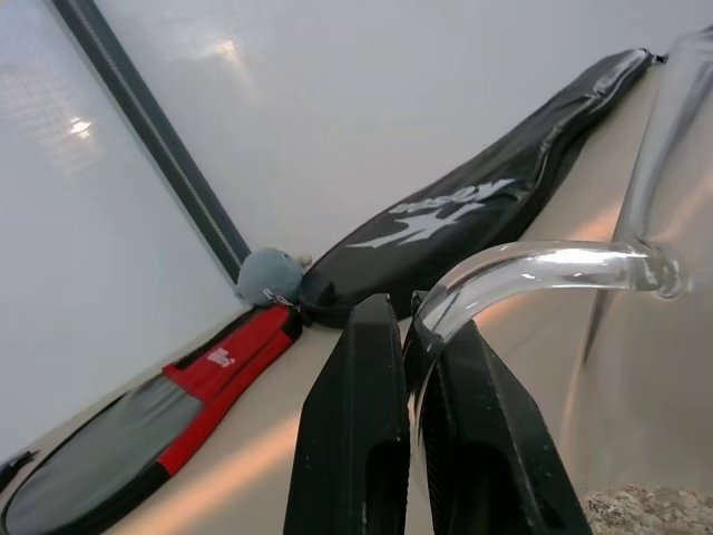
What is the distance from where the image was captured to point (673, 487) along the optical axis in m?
0.126

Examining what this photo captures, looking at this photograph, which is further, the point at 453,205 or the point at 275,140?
the point at 275,140

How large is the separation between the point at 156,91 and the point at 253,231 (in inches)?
10.63

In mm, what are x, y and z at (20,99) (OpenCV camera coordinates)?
(-497, -248, 643)

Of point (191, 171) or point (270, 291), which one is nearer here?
point (270, 291)

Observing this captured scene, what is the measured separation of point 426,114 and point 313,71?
0.761ft

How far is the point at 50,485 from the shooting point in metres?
0.340

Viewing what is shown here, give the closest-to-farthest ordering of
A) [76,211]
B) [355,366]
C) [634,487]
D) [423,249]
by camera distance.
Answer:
[355,366] → [634,487] → [423,249] → [76,211]

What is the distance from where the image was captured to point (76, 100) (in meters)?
0.675

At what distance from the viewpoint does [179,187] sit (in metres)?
0.741

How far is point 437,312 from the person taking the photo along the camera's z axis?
0.077m

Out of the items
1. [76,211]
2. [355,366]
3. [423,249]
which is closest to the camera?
[355,366]

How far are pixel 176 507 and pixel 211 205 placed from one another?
56.2cm

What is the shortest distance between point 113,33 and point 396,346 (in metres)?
0.801

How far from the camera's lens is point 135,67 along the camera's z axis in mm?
688

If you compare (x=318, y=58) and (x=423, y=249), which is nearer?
(x=423, y=249)

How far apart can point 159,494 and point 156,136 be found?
589 millimetres

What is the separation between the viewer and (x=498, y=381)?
0.222 ft

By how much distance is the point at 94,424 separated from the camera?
409mm

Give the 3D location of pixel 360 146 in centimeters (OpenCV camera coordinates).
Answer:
(0.4, -22.6, 82.5)

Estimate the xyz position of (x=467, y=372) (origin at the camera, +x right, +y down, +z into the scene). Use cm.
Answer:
(1.7, 1.6, 6.8)

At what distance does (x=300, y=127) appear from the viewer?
786mm

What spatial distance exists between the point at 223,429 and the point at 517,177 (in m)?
0.333
